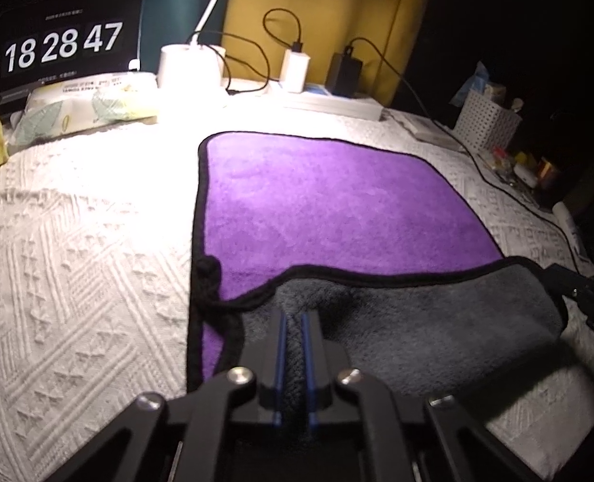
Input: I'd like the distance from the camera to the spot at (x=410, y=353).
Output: 14 cm
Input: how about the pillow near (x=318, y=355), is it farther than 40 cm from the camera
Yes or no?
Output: This photo doesn't show any pillow.
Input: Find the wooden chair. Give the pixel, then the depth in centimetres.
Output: I don't see any wooden chair in this image.
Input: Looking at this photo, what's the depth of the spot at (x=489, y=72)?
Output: 44 cm
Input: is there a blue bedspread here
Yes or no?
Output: No
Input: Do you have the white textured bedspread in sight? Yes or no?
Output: Yes
